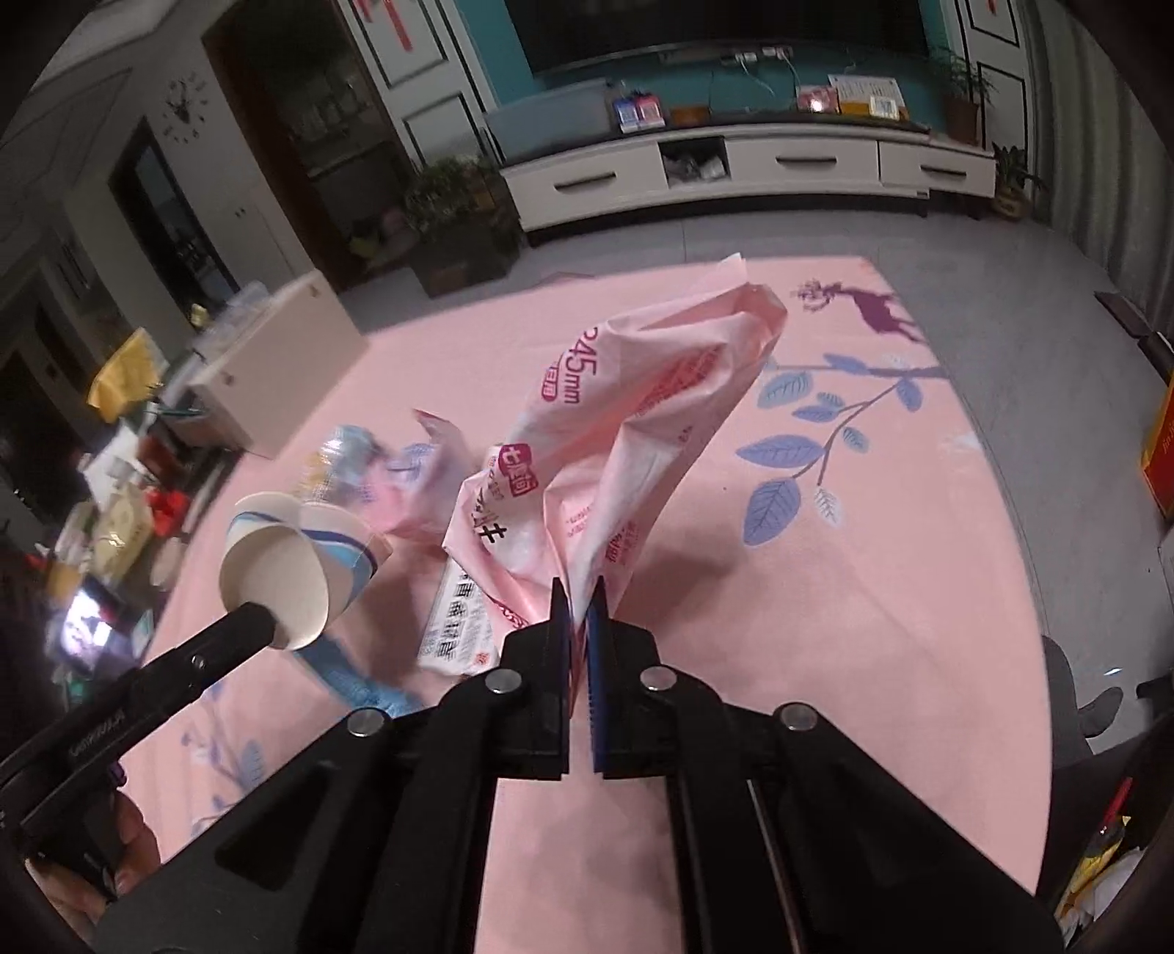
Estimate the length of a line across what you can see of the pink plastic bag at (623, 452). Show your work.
Real size ≈ 4.4 cm
Endpoints: (532, 397), (676, 485)
Apparent size = sqrt((676 - 532)^2 + (485 - 397)^2) = 169 px
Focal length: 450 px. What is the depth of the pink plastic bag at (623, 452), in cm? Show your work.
Distance = focal length * real size / apparent size = 450 * 4.4 / 169 = 11.7 cm
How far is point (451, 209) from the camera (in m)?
1.675
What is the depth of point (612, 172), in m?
1.407
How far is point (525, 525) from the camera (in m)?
0.132
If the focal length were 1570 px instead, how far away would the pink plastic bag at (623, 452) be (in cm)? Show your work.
Distance = focal length * real size / apparent size = 1570 * 4.4 / 169 = 40.9 cm
